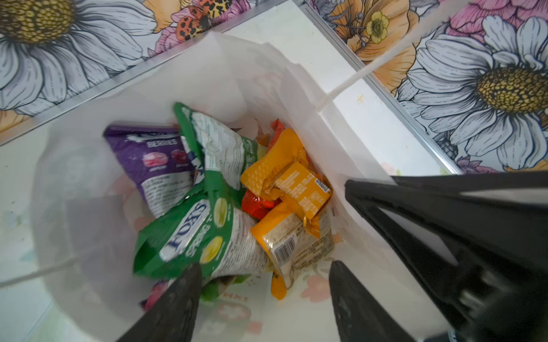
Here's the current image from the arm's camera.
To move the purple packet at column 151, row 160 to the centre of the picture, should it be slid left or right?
Right

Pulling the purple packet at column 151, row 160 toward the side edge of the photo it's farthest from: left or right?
Right

